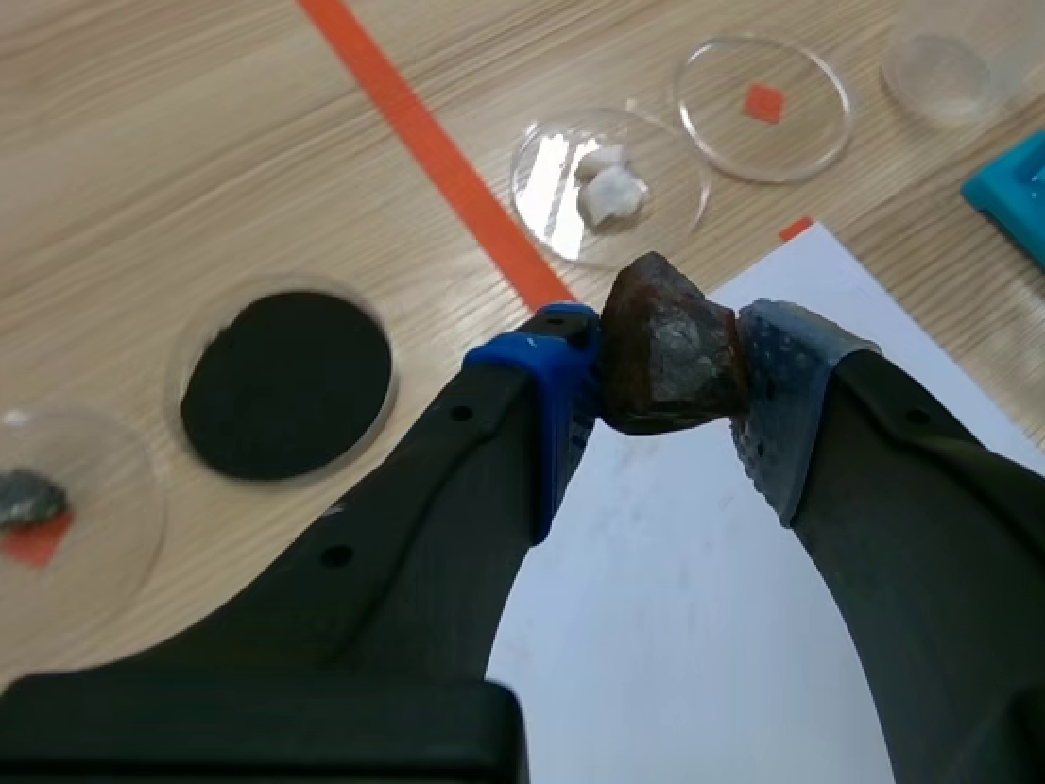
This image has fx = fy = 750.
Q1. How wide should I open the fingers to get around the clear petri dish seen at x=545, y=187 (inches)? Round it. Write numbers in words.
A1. Four inches.

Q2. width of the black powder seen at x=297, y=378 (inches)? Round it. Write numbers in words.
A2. Three inches.

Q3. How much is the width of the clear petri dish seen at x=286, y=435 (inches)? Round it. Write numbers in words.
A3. Four inches.

